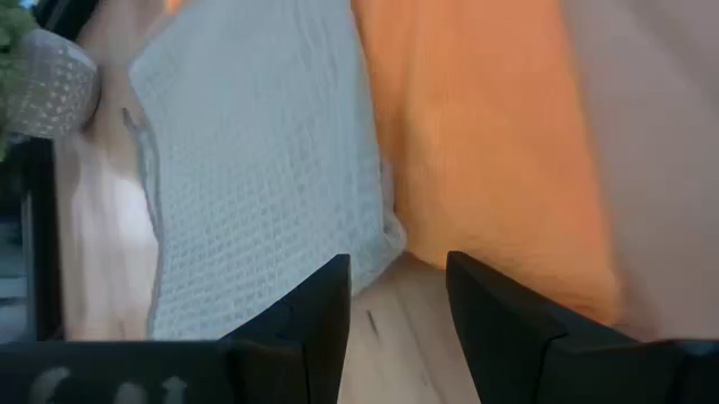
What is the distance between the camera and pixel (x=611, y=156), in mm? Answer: 117 millimeters
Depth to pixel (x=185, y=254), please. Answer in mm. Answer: 215 millimeters
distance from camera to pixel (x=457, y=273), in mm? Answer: 94 millimeters
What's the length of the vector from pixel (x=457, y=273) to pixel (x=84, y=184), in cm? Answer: 37.3 centimeters
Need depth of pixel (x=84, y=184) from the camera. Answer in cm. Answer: 33.4 centimeters
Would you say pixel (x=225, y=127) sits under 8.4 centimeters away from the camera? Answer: no
